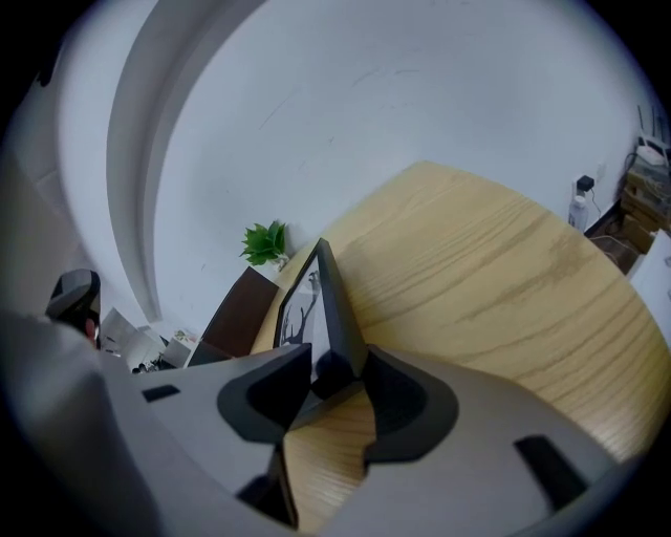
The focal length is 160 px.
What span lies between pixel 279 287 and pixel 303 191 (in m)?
0.271

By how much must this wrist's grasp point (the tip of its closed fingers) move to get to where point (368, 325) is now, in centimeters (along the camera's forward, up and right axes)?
(4.4, -0.4, 3.8)

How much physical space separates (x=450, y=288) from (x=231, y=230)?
631 millimetres

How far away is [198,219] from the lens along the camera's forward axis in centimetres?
47.9

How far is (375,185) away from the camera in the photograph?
0.374 m

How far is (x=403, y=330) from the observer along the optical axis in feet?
0.399

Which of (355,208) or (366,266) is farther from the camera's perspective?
(355,208)

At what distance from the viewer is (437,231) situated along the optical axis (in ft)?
0.519

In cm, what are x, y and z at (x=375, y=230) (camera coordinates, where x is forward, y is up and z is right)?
(25.5, 6.3, 6.4)

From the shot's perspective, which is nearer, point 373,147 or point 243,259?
point 373,147

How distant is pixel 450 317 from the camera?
101 mm

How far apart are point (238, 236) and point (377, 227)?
1.643ft

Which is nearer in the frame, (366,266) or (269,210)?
(366,266)

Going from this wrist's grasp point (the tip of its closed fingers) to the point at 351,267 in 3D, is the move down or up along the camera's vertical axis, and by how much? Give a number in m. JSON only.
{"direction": "up", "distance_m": 0.054}

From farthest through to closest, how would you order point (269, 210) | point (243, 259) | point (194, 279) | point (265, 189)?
point (194, 279), point (243, 259), point (269, 210), point (265, 189)

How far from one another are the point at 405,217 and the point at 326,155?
26.4 cm

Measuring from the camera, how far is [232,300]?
0.312 m

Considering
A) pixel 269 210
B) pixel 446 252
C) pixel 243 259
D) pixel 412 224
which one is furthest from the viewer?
pixel 243 259

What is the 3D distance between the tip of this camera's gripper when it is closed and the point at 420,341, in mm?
70

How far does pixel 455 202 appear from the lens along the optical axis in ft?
0.529

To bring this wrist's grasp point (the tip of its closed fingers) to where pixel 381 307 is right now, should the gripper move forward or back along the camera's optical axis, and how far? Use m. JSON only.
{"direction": "forward", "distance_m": 0.046}

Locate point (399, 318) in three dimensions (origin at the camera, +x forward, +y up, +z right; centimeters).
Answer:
(13.1, -4.4, 5.5)

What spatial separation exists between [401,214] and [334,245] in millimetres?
151

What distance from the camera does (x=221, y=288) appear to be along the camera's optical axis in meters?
0.749

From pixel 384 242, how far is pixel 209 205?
1.921 feet

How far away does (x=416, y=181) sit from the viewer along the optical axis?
262 millimetres

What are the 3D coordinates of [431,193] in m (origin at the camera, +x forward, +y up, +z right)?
(0.207, 0.114, 0.143)
